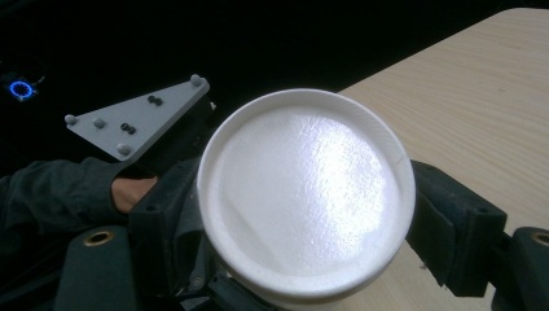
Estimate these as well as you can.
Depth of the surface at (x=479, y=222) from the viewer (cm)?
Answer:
6.4
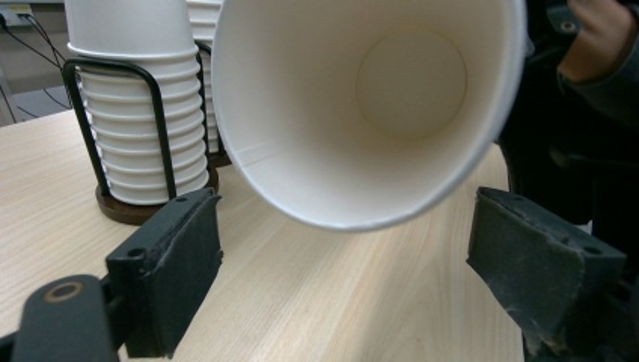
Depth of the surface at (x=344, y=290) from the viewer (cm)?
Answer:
23.1
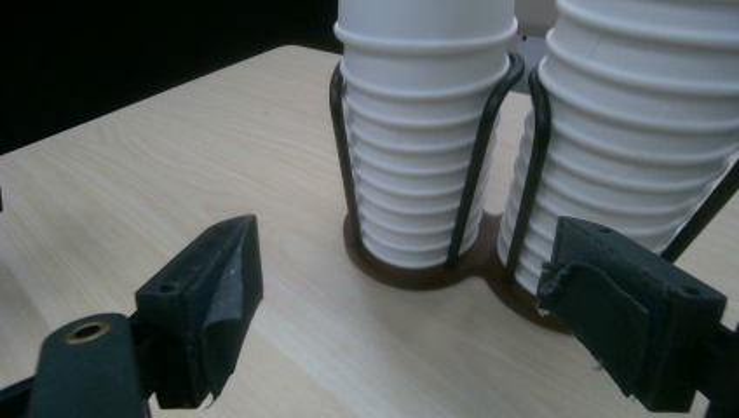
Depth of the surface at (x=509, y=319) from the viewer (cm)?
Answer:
22.8
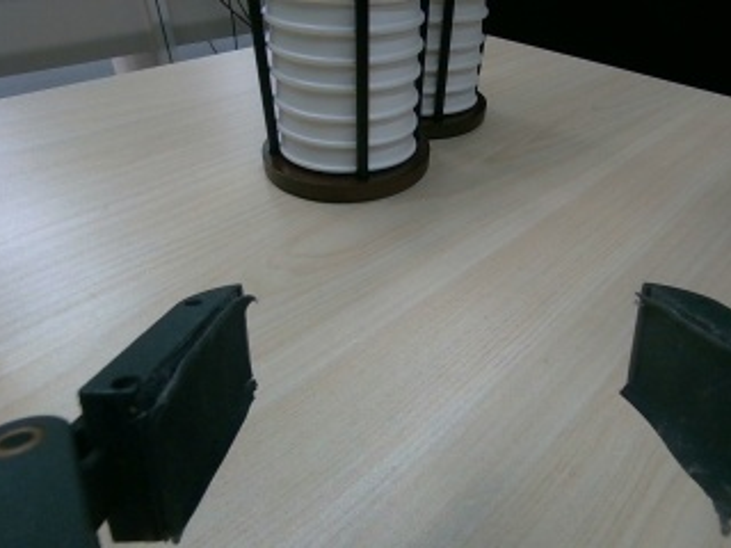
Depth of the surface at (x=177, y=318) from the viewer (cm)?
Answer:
8.4
